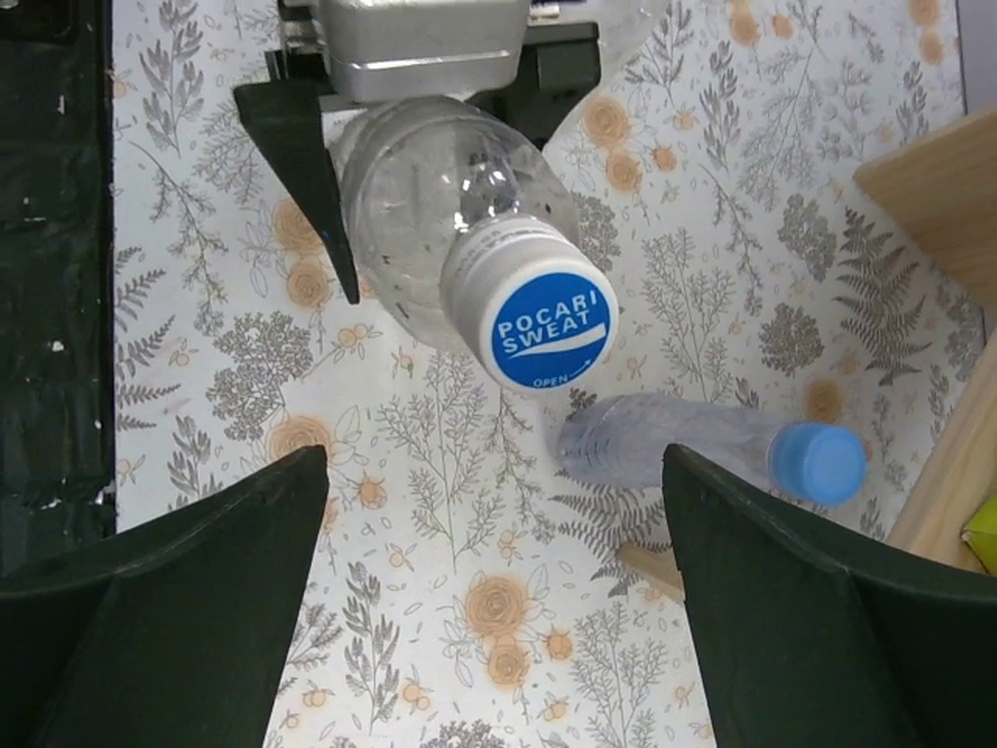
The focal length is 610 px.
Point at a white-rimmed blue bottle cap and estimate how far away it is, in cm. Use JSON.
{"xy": [535, 310], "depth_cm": 11.7}
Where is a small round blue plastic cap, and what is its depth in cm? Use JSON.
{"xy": [815, 460], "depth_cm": 23.7}
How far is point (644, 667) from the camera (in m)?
0.450
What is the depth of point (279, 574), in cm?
11.7
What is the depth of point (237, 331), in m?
0.390
